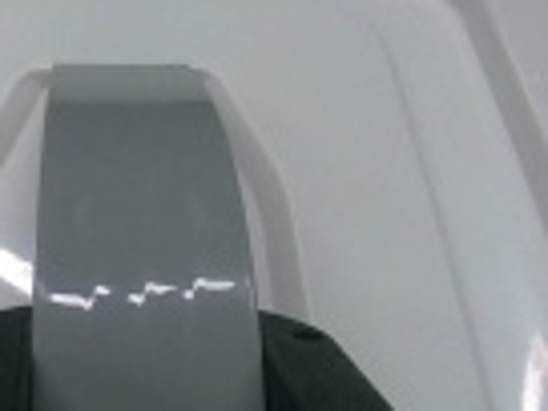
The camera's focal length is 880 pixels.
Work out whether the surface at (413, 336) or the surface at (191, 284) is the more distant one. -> The surface at (413, 336)
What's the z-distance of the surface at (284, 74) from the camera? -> 19.4 cm
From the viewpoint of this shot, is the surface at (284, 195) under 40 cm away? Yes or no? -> Yes
